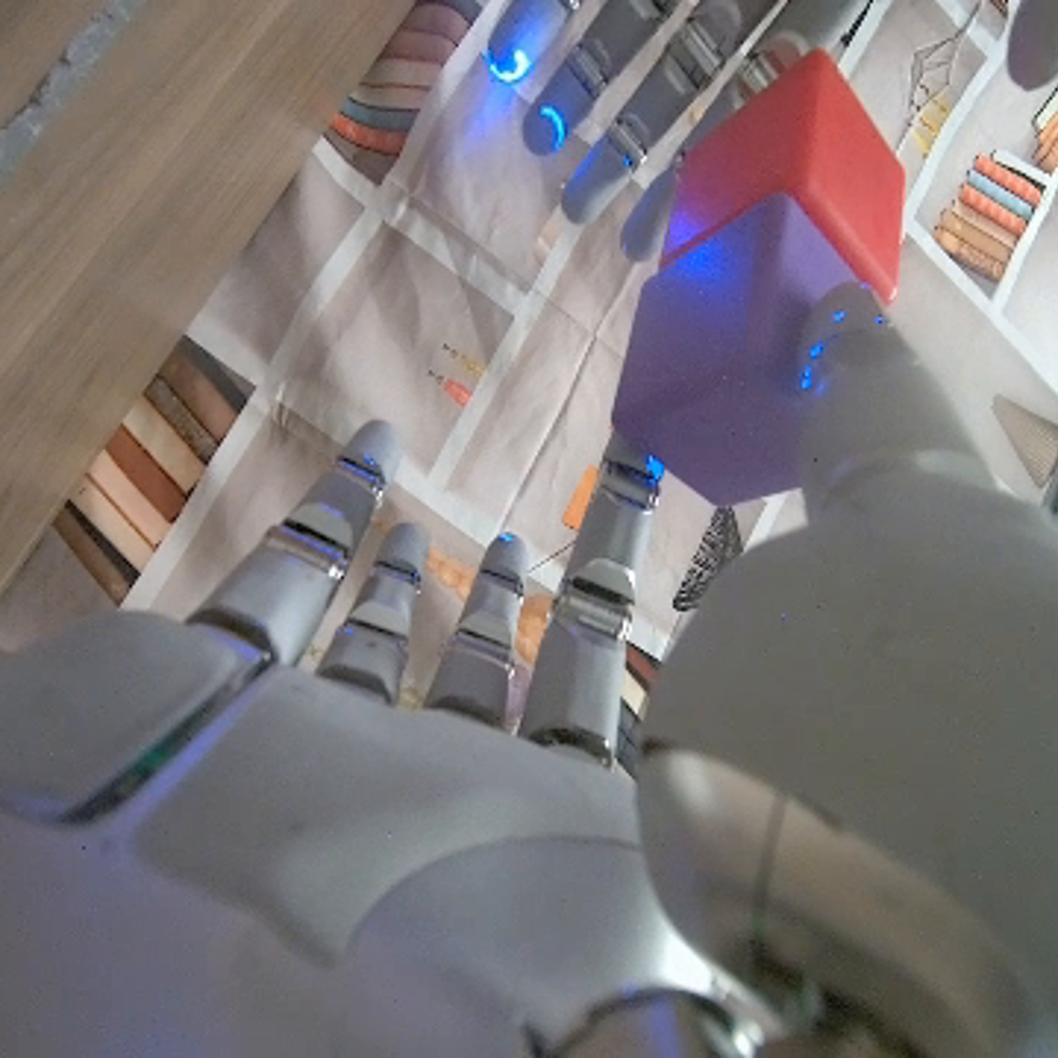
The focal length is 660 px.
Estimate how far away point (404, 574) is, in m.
0.17
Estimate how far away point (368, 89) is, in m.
0.55
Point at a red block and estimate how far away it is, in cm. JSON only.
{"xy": [800, 145], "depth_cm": 13.6}
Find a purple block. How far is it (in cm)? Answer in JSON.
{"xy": [715, 395], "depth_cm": 12.7}
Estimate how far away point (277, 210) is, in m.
0.52
